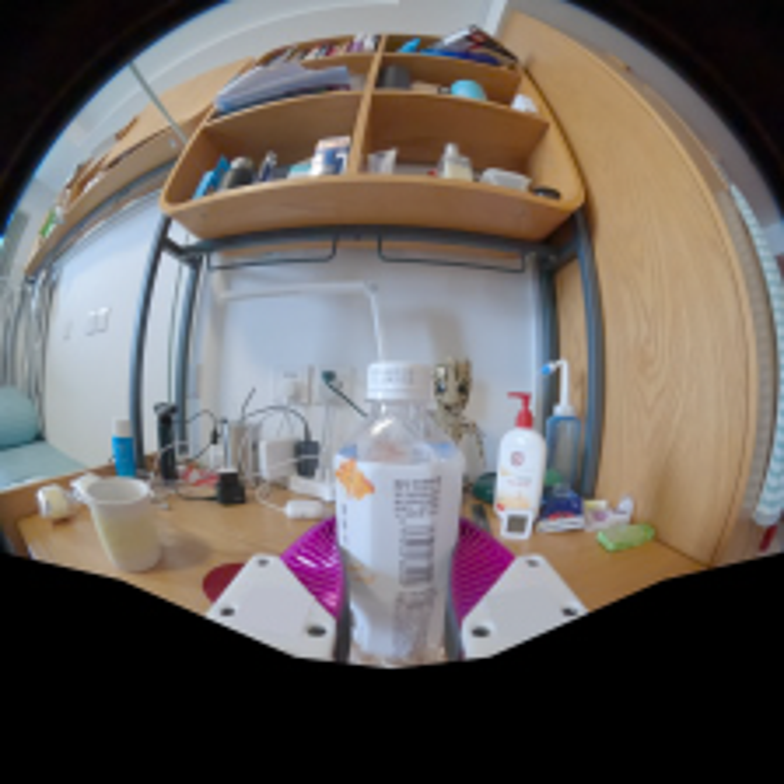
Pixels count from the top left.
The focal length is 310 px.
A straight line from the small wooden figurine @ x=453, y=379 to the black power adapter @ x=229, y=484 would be 40.5cm long.
